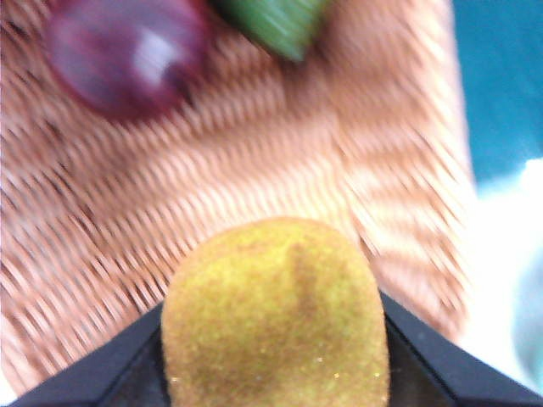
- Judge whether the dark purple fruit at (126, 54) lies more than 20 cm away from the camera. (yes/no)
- no
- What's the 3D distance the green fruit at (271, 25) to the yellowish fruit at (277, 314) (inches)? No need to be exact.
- 4 in
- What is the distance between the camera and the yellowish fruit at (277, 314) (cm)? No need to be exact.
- 8 cm
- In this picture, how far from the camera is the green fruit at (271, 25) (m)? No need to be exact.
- 0.14 m
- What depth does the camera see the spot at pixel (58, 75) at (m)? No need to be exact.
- 0.13 m
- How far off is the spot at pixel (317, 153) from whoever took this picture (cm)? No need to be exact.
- 20 cm
